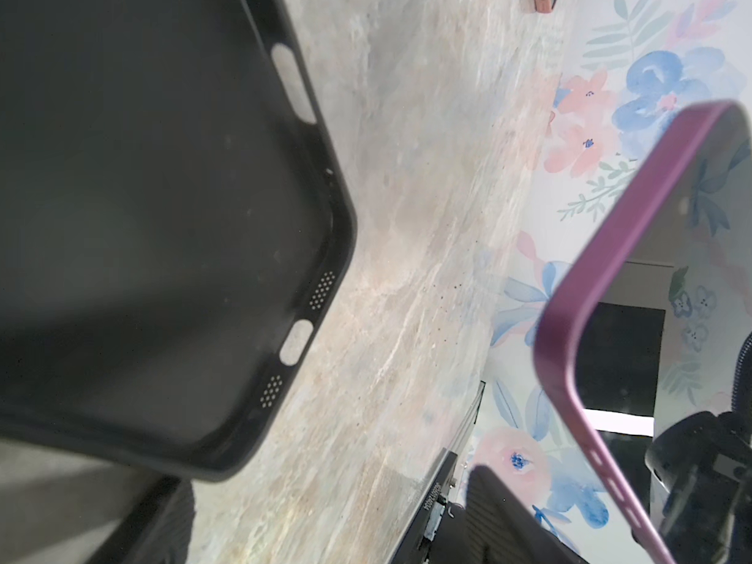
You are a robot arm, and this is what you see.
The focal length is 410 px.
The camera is 6.3 cm above the work surface.
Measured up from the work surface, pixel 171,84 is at 0.0 cm.
